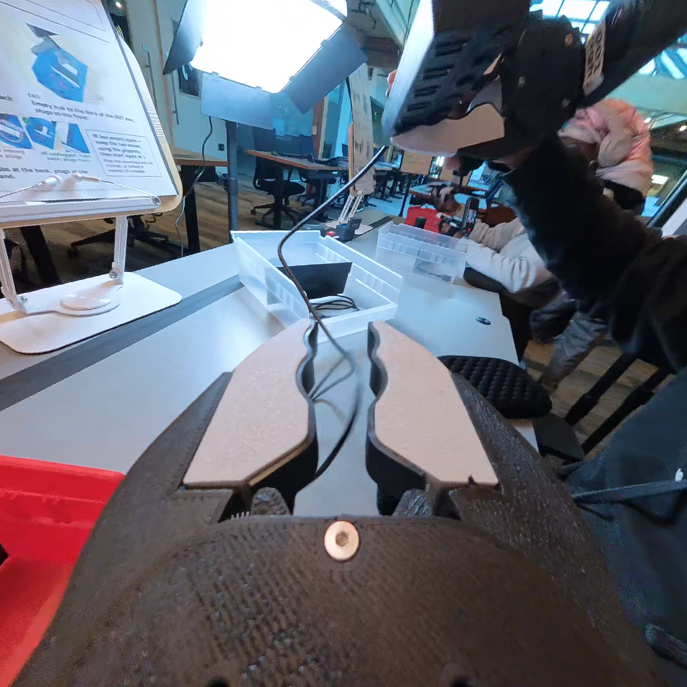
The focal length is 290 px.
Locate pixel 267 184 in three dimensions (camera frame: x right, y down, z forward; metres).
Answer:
(-0.917, -1.927, 3.492)

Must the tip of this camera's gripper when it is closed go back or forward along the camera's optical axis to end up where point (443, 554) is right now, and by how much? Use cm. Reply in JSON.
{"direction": "back", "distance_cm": 9.6}

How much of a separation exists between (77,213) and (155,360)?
19.9 cm

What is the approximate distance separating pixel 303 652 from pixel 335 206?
16.812 ft

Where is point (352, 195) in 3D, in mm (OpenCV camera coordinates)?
(38, -589, 1148)

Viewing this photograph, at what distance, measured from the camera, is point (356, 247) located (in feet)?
3.527

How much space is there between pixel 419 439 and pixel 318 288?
21.70 inches

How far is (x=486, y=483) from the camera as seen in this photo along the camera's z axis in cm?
6.3

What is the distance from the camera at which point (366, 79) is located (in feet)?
3.749

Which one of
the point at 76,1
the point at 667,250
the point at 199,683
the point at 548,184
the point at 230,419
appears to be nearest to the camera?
the point at 199,683

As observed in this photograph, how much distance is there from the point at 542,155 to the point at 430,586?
1.276ft

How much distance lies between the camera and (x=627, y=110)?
845 millimetres

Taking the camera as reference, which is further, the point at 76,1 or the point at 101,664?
the point at 76,1

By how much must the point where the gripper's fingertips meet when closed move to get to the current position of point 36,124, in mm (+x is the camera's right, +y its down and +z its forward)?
(-348, -240, 183)

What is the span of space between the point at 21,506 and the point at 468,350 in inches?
23.23

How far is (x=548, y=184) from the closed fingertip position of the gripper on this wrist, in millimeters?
321

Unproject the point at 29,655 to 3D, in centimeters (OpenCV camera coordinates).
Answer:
(-18.8, 18.6, 17.2)

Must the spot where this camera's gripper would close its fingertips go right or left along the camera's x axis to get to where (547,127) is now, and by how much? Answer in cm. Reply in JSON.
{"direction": "right", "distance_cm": 17.0}

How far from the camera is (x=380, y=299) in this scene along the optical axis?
573 millimetres

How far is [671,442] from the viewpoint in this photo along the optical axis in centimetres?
27.2

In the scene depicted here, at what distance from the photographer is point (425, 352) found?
0.343 ft

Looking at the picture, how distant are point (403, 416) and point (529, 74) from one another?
0.302 metres

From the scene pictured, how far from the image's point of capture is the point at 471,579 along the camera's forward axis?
0.149 feet

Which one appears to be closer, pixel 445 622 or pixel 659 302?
pixel 445 622

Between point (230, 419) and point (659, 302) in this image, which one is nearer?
point (230, 419)

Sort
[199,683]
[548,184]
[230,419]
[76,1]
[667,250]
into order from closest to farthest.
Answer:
[199,683] → [230,419] → [548,184] → [667,250] → [76,1]

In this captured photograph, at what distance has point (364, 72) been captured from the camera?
3.696ft
